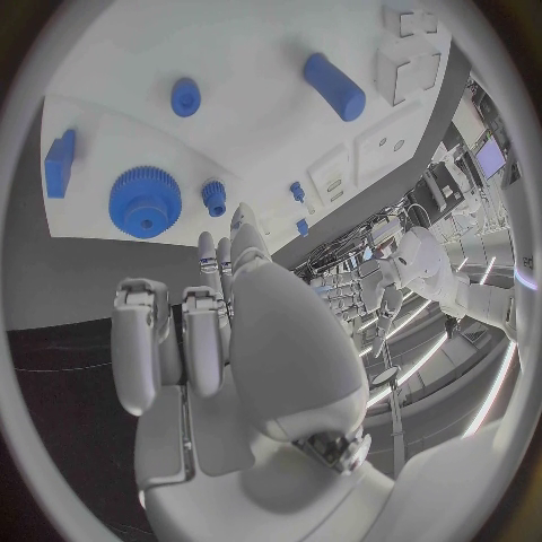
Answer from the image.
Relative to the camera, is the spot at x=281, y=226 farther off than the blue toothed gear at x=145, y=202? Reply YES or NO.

YES

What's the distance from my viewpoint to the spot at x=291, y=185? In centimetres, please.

The camera is 17.4 cm from the spot at x=291, y=185.

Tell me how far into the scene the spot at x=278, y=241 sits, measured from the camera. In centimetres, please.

Its depth is about 31.6 cm.

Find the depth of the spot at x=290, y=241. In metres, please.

Roughly 0.351 m from the viewpoint.

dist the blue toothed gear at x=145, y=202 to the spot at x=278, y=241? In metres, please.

Looks like 0.258 m.

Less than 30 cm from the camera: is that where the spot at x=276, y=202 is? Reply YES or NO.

YES

